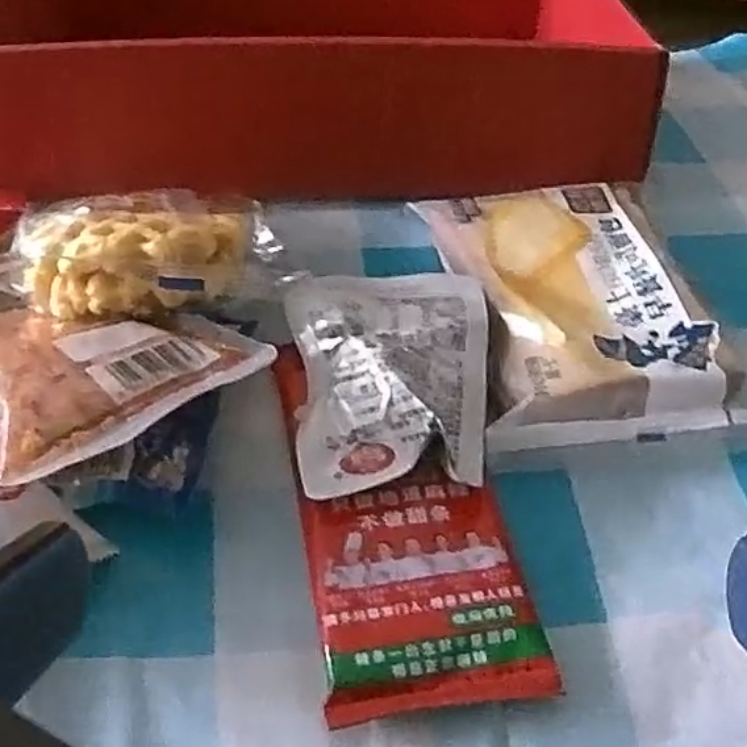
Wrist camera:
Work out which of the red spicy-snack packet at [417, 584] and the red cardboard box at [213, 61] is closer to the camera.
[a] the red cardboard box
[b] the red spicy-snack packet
b
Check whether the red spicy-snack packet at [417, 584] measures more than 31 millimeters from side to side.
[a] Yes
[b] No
a
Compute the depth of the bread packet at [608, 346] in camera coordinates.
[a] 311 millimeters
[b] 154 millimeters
a
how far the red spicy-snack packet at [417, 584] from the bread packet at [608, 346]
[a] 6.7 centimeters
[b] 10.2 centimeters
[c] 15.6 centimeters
b
